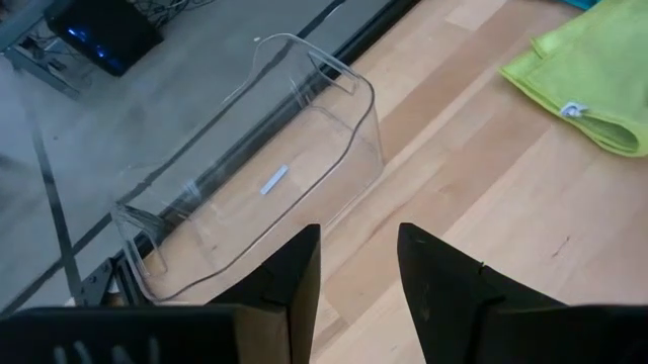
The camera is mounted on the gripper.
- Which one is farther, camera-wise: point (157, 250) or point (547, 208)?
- Probably point (157, 250).
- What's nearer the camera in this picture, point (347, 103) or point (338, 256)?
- Point (338, 256) is closest.
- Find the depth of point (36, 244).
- Looks like 1874 millimetres.
